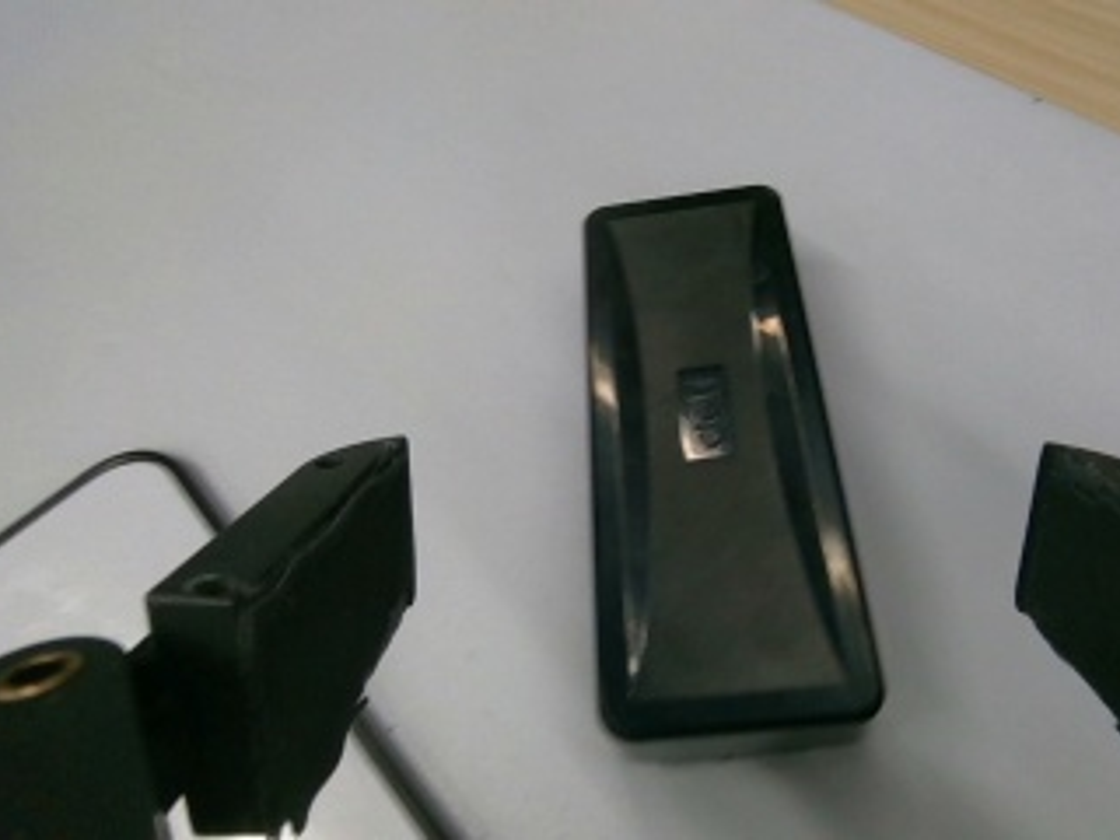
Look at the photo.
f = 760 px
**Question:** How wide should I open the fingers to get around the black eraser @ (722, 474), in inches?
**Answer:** Close to 1.9 inches.

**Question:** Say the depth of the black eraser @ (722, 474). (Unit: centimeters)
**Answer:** Estimated at 14.7 centimeters.

